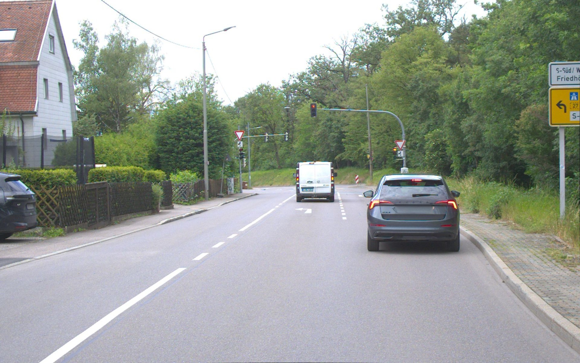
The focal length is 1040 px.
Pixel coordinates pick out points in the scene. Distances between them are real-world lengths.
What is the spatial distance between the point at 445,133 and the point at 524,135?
93.6ft

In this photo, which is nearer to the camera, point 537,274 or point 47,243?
point 537,274

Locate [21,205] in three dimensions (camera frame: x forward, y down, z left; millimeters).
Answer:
(23352, 626, 6005)

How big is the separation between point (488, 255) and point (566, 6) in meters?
9.94

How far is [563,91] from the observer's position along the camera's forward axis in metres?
21.5

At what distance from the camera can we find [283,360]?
8.79m

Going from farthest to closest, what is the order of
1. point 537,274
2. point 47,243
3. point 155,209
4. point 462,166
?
1. point 462,166
2. point 155,209
3. point 47,243
4. point 537,274

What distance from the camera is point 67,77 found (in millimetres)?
66281

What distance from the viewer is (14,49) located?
6139 centimetres

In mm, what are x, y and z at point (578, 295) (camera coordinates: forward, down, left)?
(12434, 1409, -3487)

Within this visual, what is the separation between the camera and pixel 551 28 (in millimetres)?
27332

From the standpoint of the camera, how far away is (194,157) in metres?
59.6

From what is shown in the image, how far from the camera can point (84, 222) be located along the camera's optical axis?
2776cm

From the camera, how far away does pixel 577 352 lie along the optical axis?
9.04 metres

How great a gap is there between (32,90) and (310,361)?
53669mm

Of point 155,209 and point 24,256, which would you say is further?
point 155,209

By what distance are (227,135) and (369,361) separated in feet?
171

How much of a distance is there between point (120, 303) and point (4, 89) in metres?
49.8

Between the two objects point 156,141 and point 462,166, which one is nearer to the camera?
point 156,141

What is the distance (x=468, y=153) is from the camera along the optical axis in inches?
2737

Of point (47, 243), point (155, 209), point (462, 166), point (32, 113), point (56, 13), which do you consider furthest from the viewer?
point (462, 166)

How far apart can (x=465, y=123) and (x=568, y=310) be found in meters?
58.5

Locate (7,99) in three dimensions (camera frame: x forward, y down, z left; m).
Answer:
(59.62, -4.48, 16.16)
